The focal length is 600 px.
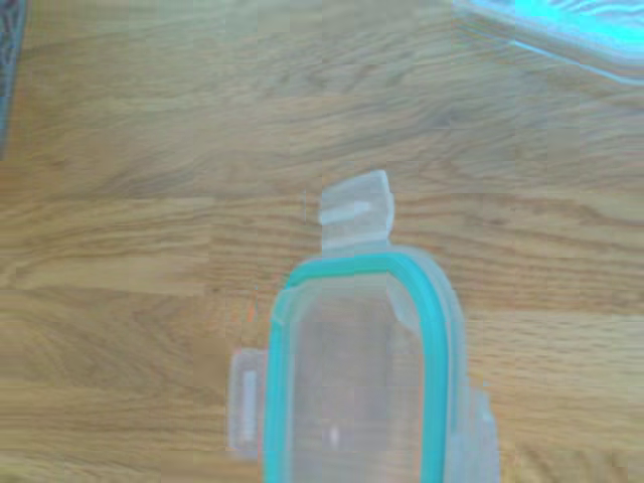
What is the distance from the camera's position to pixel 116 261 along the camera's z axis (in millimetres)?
327

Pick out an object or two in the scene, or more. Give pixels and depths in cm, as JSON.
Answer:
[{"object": "lid", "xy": [352, 373], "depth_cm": 26.4}]

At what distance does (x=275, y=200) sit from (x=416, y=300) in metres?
0.087

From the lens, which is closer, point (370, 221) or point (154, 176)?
point (370, 221)

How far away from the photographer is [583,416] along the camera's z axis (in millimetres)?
228

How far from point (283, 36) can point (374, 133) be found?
0.252 feet

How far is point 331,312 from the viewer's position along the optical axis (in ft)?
0.895

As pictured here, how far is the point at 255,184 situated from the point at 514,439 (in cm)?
16.5

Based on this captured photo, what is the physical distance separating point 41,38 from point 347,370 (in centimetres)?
28.9

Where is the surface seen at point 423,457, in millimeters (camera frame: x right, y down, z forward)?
(38, 86, 246)

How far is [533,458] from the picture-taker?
23.2 cm

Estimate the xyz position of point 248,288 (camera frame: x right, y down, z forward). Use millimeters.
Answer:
(-40, 21, 292)

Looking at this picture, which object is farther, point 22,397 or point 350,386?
point 22,397

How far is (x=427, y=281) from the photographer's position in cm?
25.8

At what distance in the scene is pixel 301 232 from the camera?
0.286m

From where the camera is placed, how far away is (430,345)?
0.253 metres

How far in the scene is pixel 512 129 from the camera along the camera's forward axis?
10.05 inches

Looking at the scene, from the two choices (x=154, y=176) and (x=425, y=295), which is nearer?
(x=425, y=295)
